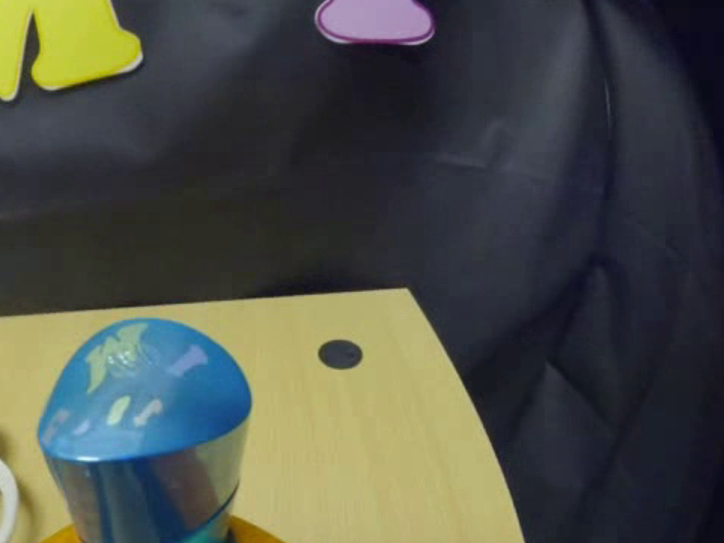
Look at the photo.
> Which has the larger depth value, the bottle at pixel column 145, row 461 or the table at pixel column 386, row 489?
The table.
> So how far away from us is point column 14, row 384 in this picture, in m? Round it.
0.53 meters.
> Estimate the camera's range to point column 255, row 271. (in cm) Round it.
74 centimeters.
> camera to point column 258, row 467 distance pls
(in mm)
451 millimeters.
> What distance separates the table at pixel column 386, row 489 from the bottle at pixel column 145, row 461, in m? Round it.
0.43 meters.
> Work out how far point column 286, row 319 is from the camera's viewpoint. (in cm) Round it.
70 centimeters.
